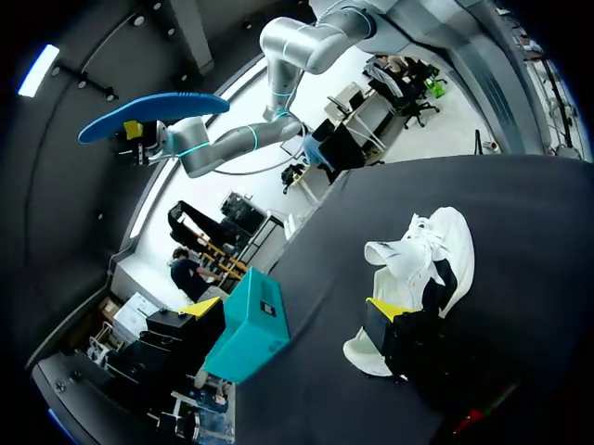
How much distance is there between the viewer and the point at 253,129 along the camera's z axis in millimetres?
568

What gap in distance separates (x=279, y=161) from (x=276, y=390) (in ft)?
10.30

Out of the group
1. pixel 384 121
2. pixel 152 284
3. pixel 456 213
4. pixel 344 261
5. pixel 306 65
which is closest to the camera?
pixel 456 213

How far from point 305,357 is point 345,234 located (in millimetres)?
394

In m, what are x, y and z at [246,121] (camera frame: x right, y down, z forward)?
(-0.825, -1.781, 2.898)

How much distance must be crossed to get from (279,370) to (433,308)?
42.0 centimetres

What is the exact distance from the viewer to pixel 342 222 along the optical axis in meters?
0.70

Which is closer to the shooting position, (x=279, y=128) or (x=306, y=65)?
(x=306, y=65)

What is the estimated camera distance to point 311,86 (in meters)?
2.92

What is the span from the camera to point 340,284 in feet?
1.57

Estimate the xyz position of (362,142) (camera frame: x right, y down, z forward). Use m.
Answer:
(1.229, -1.559, 3.208)

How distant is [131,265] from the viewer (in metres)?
2.69

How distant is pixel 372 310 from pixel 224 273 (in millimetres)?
3073

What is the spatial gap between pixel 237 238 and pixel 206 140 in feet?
8.00

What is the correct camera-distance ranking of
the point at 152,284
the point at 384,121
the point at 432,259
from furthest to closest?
the point at 384,121, the point at 152,284, the point at 432,259

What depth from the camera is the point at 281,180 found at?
318.3cm

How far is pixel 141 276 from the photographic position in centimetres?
270.5

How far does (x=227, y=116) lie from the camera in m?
2.83

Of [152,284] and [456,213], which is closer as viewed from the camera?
[456,213]

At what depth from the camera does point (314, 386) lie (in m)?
0.30

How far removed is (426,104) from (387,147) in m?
1.04

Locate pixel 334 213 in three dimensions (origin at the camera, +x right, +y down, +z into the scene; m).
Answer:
(0.164, -0.057, 0.808)
